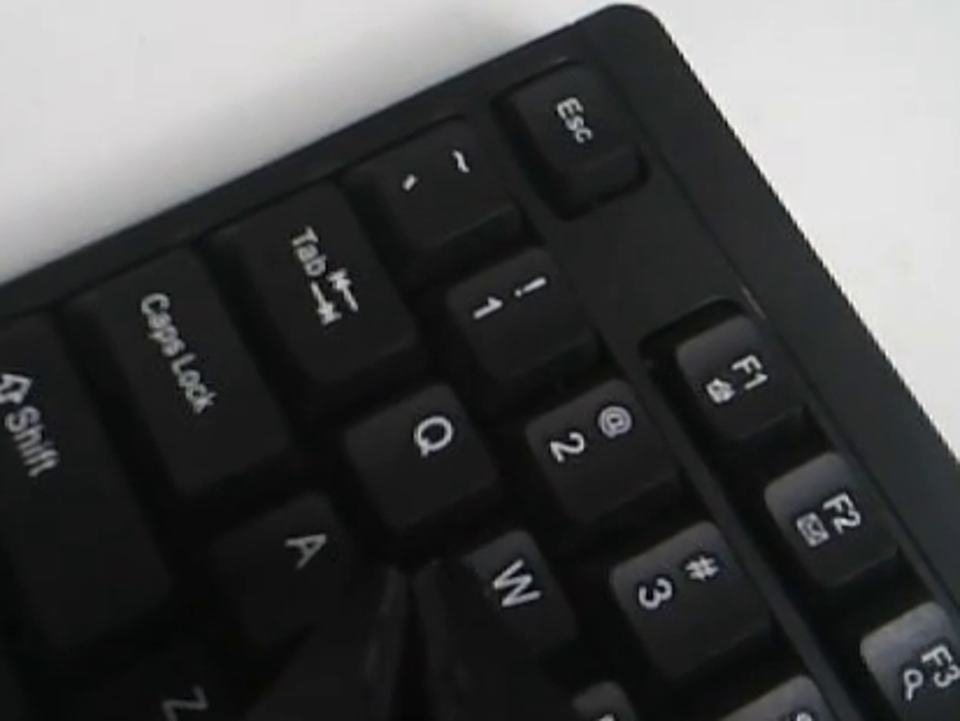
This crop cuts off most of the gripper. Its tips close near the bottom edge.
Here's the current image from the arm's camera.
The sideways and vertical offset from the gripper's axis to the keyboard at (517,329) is 0.5in right and 1.3in up.
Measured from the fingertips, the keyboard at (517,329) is 1.8in away.
